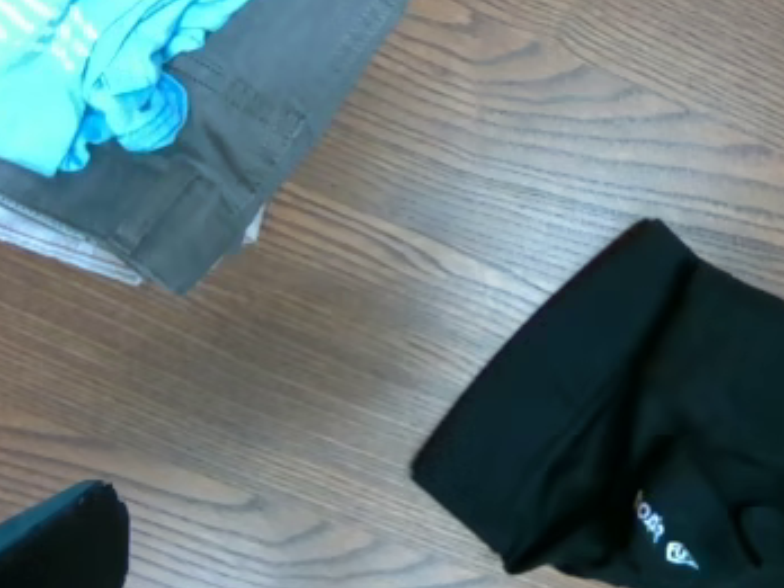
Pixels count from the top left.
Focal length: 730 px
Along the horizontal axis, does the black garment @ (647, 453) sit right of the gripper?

yes

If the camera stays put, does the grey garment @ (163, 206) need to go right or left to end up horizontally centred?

right

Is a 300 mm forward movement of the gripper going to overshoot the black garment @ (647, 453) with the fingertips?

yes

